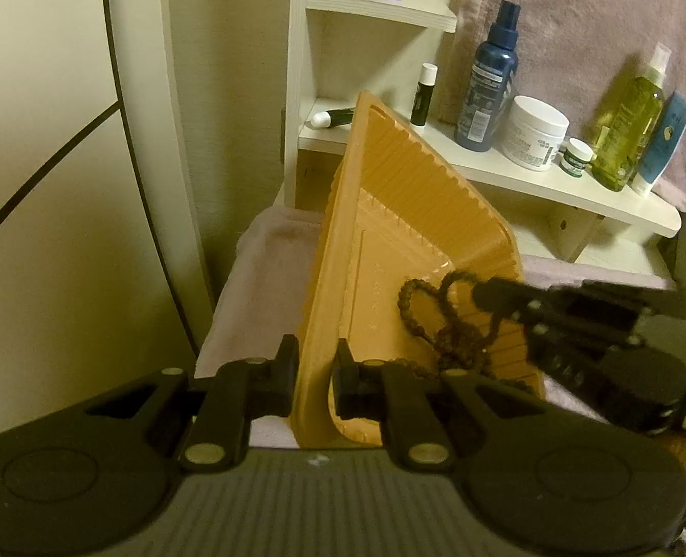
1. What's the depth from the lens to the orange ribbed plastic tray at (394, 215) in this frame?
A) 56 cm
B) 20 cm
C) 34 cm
C) 34 cm
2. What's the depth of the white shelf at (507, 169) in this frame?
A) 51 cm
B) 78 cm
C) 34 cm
C) 34 cm
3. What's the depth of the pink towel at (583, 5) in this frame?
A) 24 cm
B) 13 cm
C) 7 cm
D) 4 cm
A) 24 cm
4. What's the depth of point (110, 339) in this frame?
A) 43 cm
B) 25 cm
A) 43 cm
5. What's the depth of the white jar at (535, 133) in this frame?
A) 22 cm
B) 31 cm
B) 31 cm
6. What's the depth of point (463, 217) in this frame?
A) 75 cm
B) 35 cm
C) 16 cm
B) 35 cm
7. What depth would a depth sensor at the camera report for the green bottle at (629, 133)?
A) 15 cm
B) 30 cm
B) 30 cm
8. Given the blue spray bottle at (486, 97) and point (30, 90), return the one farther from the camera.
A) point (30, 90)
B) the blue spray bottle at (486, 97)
B) the blue spray bottle at (486, 97)
